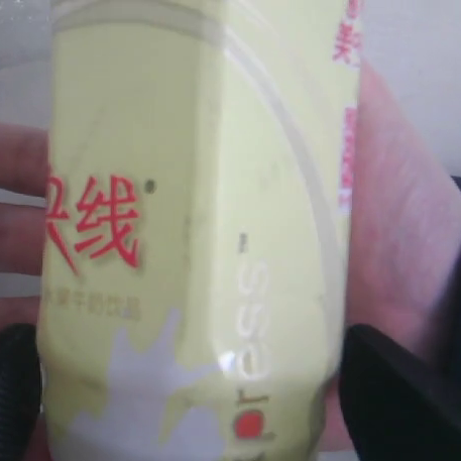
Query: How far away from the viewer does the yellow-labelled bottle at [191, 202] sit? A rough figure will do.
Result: It's 8 cm away.
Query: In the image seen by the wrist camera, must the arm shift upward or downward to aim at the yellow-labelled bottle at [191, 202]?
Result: Go up.
